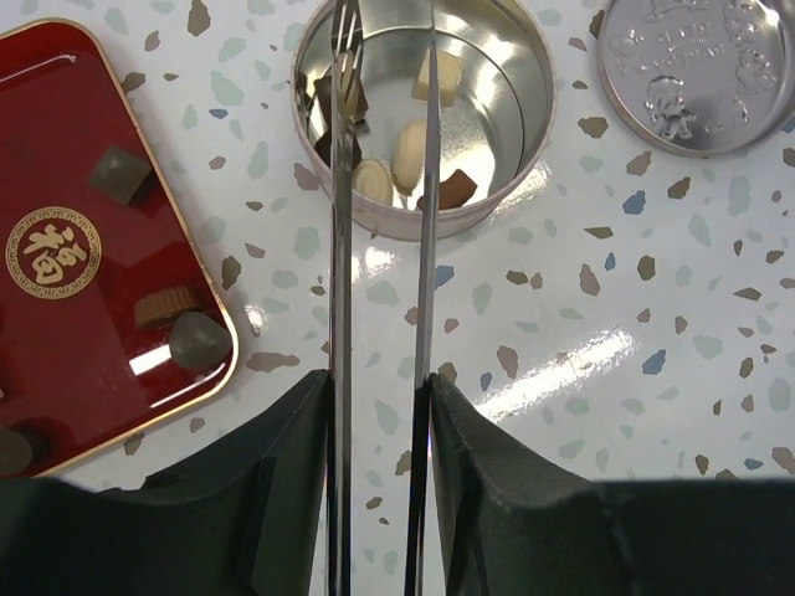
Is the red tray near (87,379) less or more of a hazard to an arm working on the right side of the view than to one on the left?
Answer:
less
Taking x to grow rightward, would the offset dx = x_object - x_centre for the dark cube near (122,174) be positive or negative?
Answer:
negative
